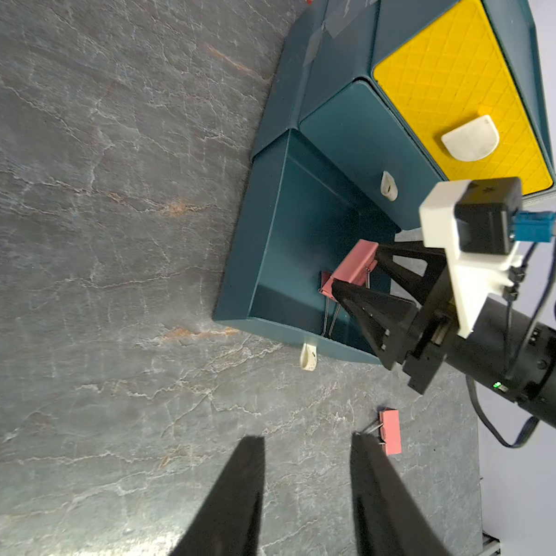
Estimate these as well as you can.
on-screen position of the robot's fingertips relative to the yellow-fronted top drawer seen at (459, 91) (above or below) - Below.
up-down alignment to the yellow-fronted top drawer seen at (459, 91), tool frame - 0.096 m up.
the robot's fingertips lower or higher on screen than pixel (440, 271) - Lower.
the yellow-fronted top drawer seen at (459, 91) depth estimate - 0.217 m.
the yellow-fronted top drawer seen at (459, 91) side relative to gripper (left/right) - Right.
